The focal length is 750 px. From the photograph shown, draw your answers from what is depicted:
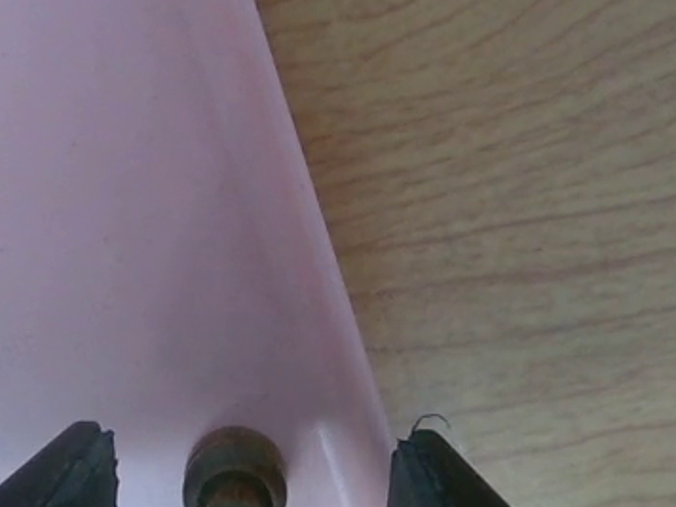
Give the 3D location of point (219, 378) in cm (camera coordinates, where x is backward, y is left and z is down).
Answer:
(-11.5, 1.8, 1.9)

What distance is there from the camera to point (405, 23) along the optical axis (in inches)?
4.41

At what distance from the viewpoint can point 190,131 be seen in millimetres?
108

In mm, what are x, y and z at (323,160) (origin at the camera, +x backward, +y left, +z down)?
(-114, 2, -14)

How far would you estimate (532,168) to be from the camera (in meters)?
0.118

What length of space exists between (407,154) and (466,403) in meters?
0.041

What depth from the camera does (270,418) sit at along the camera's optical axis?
0.117 m

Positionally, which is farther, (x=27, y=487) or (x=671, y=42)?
(x=671, y=42)

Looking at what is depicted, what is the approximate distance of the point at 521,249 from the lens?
0.120 meters

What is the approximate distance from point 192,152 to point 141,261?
1.8 centimetres

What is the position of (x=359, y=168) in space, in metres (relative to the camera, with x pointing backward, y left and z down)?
(-0.115, -0.003, -0.013)

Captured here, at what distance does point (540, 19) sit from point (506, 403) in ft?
0.198

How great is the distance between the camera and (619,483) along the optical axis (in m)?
0.129

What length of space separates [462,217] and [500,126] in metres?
0.015

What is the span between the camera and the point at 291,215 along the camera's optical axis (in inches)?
4.42

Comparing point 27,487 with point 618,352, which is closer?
point 27,487

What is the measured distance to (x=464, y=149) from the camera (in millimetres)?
116

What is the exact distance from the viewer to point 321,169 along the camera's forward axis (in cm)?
11.4

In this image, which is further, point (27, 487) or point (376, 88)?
point (376, 88)

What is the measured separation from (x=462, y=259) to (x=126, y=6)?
2.51 inches
